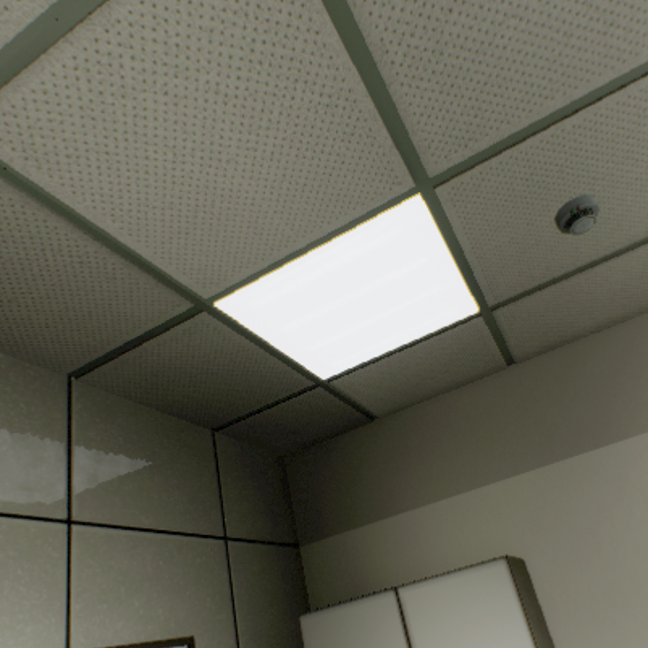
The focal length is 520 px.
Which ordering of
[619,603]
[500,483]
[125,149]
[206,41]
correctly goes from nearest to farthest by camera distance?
[206,41], [125,149], [619,603], [500,483]

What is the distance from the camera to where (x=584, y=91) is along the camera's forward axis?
172 cm

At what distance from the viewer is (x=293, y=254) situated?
82.9 inches

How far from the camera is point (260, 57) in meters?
1.47

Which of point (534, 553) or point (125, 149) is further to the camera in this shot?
point (534, 553)

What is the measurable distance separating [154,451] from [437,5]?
2.29 meters

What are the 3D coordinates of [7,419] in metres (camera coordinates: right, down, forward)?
(-1.25, 0.39, 2.11)

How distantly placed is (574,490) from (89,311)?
2671mm

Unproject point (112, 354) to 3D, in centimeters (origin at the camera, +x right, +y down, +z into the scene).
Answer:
(-95, 16, 242)

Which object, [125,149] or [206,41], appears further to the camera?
[125,149]

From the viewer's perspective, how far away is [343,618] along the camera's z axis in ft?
8.42

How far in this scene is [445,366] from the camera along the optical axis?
313 centimetres

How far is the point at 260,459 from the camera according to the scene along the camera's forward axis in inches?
141

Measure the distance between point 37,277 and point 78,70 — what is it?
0.80 meters

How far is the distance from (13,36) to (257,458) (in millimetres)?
2738

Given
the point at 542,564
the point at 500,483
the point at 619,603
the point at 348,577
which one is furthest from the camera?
the point at 348,577

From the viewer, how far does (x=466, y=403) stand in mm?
3367

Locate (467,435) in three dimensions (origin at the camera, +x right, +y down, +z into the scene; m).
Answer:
(0.95, 0.74, 3.26)

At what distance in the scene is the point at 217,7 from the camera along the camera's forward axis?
1.36m

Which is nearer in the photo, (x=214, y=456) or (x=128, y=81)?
(x=128, y=81)

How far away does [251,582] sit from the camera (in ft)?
9.45

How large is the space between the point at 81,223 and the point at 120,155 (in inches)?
12.5

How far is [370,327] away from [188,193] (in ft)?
3.80
